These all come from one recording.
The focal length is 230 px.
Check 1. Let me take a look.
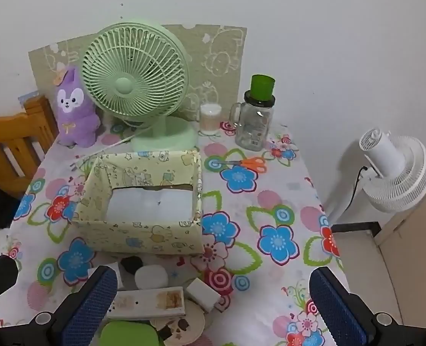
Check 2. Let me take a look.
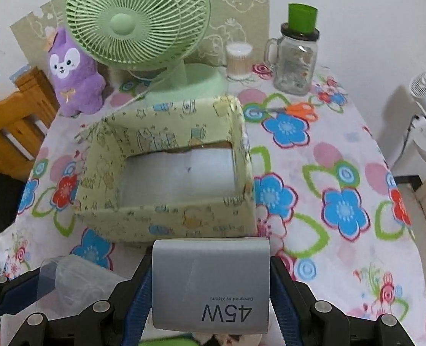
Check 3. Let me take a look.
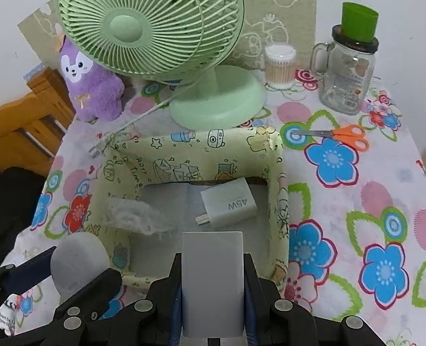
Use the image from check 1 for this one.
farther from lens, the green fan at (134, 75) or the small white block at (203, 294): green fan
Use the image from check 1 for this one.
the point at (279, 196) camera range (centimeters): 48.5
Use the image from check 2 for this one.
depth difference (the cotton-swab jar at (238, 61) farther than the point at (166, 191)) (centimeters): 11.5
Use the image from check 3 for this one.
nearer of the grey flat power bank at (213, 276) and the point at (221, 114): grey flat power bank at (213, 276)
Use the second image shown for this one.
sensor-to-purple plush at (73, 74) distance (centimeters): 40.5
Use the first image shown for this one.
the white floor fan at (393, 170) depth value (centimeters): 58.4
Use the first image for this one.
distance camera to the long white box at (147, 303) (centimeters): 28.8
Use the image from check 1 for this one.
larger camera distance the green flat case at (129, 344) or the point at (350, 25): point at (350, 25)
